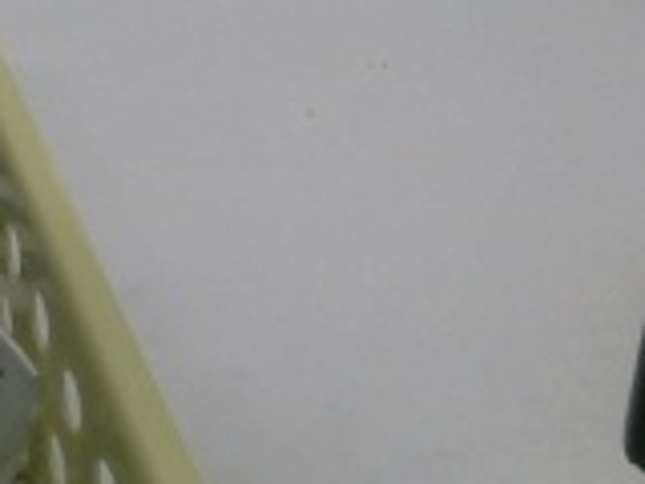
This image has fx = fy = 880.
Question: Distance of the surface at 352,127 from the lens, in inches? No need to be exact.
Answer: Roughly 12 in.

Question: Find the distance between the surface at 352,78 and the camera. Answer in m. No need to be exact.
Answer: It's roughly 0.33 m from the lens.

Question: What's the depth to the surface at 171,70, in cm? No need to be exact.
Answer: It's 30 cm away.

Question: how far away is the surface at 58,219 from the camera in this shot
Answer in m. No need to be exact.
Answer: It's about 0.12 m away.

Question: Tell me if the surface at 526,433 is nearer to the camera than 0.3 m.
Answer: Yes

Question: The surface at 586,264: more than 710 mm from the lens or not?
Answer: No

